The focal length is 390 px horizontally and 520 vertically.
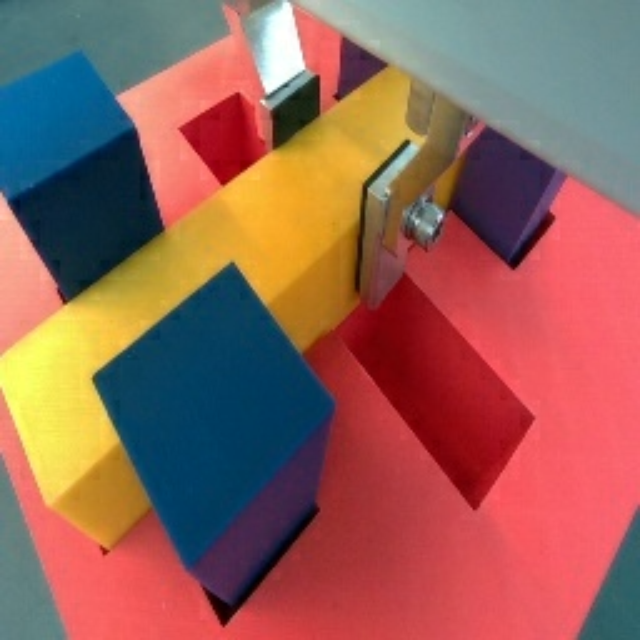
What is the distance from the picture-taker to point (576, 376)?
134mm

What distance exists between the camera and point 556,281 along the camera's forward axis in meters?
0.15

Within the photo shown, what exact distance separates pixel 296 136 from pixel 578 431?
11.9cm

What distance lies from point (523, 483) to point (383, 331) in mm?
74

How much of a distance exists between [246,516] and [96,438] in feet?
0.15

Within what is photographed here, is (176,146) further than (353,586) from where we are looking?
Yes

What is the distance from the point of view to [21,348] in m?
0.09

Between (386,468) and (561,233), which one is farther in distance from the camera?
(561,233)

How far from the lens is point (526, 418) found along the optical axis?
0.429ft

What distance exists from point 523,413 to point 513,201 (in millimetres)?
58

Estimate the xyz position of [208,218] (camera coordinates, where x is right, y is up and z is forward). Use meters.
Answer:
(-0.031, 0.022, 0.115)

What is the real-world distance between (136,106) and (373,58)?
0.11 meters

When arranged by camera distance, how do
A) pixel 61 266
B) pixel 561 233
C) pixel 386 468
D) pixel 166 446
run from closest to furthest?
pixel 166 446, pixel 61 266, pixel 386 468, pixel 561 233

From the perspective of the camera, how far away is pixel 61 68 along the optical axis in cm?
9.8

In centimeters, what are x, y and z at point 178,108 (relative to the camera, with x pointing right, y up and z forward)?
(-6.2, 7.4, 18.0)

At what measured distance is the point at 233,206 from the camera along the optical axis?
0.12 m

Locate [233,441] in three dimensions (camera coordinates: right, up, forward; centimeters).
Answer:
(-1.3, -1.5, 6.2)

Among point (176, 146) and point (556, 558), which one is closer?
point (556, 558)

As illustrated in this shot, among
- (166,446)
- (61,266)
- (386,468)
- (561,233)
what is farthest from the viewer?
(561,233)

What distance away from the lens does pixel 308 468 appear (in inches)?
2.94

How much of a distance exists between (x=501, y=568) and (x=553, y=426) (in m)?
0.04

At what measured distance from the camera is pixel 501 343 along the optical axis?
5.44 inches

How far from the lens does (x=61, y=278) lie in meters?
0.10
